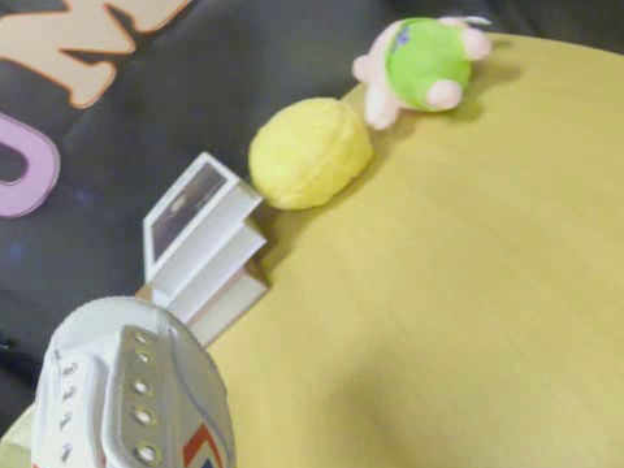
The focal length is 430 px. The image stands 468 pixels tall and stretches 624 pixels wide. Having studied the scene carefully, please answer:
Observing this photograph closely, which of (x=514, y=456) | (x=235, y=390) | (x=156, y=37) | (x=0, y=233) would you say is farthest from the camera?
(x=0, y=233)

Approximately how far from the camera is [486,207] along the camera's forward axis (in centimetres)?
36.9

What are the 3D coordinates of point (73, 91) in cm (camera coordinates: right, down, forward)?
(-47.5, -39.0, 78.0)

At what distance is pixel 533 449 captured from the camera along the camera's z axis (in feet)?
0.65

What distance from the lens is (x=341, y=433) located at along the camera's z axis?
29.8 cm

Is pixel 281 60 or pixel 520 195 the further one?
pixel 281 60

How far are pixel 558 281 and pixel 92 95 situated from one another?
904 mm

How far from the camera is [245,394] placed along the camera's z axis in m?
0.40

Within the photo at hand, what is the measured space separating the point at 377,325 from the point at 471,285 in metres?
0.09

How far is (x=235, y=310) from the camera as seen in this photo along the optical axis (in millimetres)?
511

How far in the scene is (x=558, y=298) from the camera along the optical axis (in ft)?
0.85

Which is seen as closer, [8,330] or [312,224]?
[312,224]

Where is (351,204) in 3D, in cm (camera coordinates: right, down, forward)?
(4.9, -4.2, 52.6)

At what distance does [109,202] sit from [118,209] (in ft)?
0.10

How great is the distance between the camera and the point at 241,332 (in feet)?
1.60

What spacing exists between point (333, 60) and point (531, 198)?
0.67 metres

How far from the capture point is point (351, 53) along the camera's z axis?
2.831 ft

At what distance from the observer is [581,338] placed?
0.747ft

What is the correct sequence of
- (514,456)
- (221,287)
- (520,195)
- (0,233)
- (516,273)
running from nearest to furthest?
(514,456), (516,273), (520,195), (221,287), (0,233)

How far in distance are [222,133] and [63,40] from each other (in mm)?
432

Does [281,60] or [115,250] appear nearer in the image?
[281,60]

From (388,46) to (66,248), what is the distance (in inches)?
35.65

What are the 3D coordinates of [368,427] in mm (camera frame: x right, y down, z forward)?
(48, 160, 287)
